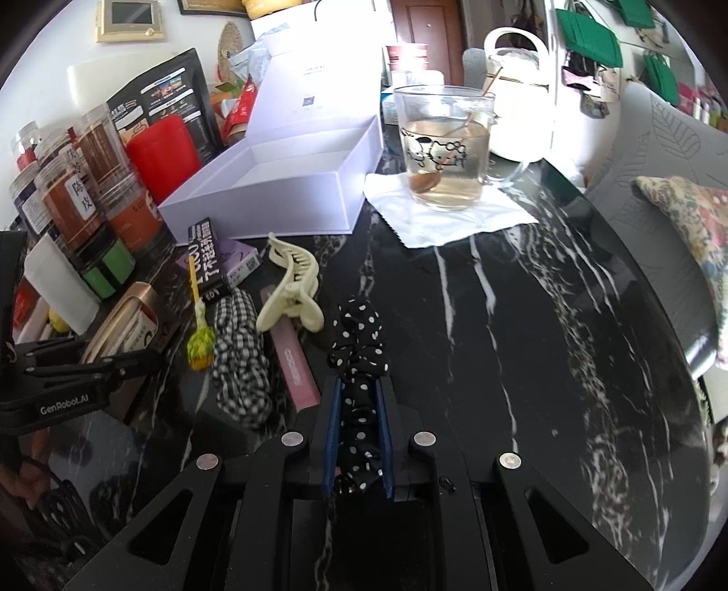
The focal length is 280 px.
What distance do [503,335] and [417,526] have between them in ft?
0.377

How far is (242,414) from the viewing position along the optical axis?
124 millimetres

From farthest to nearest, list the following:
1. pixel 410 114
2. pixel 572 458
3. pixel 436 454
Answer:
pixel 410 114, pixel 572 458, pixel 436 454

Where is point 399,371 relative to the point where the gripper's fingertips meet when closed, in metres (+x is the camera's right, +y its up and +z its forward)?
(0.021, 0.003, 0.019)

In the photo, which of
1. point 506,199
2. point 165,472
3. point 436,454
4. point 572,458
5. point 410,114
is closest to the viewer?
point 436,454

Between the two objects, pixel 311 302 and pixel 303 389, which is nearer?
pixel 303 389

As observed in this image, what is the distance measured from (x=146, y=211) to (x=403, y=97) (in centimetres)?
33.8

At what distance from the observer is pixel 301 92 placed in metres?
0.347

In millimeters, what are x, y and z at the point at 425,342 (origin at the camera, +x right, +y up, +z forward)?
(39, -18, 157)

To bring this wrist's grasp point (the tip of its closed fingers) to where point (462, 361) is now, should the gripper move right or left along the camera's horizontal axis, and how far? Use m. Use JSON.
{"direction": "right", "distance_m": 0.056}

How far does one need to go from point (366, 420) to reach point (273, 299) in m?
0.088

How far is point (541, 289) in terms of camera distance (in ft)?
0.545

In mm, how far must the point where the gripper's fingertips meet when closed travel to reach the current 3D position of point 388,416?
42

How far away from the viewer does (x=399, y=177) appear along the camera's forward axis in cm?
28.0

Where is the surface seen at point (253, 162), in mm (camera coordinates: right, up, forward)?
(-175, 247, 400)

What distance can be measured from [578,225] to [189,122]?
57.8 centimetres

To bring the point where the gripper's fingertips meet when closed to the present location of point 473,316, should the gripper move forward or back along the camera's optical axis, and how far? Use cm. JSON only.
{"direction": "forward", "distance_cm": 3.3}

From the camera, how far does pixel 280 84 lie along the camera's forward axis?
0.358 meters

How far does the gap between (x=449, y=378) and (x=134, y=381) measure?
0.218m

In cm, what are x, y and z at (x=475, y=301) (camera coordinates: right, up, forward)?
(7.5, 0.6, 16.9)

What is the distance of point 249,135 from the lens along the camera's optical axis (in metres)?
0.371

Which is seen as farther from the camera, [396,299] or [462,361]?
[396,299]

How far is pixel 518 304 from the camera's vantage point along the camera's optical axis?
6.36 inches

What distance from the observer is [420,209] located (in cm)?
23.9

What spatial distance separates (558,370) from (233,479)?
16.4 centimetres

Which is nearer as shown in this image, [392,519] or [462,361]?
[392,519]

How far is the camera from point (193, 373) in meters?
0.167
